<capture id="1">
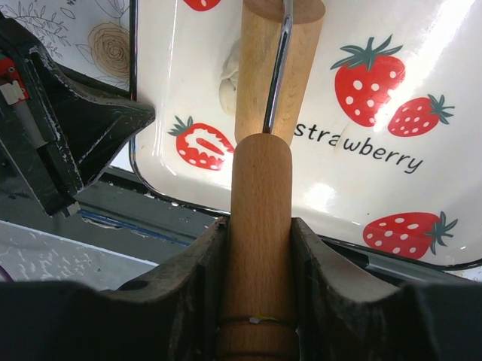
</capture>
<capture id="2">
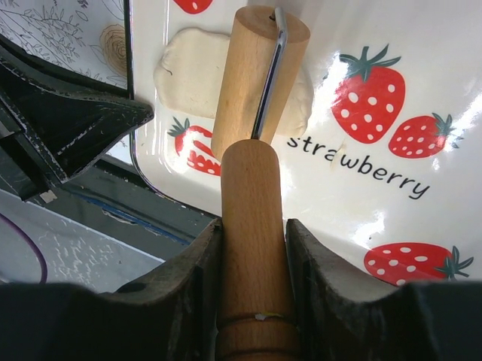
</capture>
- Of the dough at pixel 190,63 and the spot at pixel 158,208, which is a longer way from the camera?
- the spot at pixel 158,208
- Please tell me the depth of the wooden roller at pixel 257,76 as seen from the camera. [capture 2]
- roughly 171 millimetres
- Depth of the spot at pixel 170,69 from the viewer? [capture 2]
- roughly 231 millimetres
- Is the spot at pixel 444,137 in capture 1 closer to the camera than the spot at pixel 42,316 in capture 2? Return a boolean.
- false
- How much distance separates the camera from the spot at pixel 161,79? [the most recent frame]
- roughly 237 millimetres
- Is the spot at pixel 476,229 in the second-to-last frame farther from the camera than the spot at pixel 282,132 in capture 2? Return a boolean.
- true
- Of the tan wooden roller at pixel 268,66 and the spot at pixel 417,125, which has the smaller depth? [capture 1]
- the tan wooden roller at pixel 268,66
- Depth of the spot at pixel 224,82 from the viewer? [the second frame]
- roughly 187 millimetres
